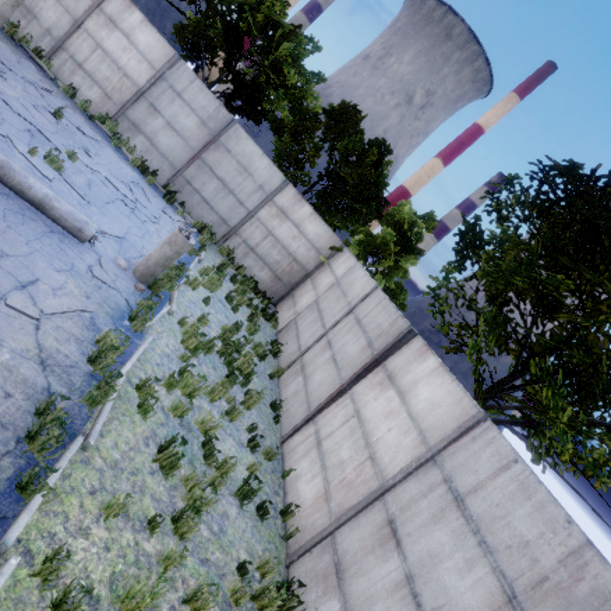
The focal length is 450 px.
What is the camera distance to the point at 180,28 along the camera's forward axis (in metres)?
19.4

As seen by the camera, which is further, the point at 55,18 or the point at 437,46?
the point at 437,46

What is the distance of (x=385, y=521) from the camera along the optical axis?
6.46m

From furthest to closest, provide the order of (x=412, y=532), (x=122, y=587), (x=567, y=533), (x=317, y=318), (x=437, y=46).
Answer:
(x=437, y=46) > (x=317, y=318) > (x=412, y=532) > (x=567, y=533) > (x=122, y=587)

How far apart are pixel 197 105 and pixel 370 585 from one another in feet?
49.5

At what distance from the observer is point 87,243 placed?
8.60m

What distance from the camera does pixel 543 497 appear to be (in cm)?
520

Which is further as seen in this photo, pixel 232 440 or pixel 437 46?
pixel 437 46

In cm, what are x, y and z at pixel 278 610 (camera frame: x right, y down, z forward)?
(-38, 400, 634)

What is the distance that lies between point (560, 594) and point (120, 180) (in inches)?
517

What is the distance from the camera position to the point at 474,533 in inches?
215

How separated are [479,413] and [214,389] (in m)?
4.59

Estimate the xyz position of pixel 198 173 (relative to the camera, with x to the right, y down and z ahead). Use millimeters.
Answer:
(-3993, -4944, 16038)

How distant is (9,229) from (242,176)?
10.4 metres

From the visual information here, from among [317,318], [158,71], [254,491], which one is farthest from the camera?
[158,71]

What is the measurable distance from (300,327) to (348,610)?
8.83m

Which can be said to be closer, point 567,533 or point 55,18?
point 567,533

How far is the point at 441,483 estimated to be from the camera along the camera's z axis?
6.27m

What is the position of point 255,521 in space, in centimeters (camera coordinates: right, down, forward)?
(-79, 330, 725)

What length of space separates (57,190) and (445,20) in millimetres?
86362

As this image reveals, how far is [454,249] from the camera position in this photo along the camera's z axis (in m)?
12.4

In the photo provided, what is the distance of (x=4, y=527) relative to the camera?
4.00 metres

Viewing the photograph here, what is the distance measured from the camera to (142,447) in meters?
6.16
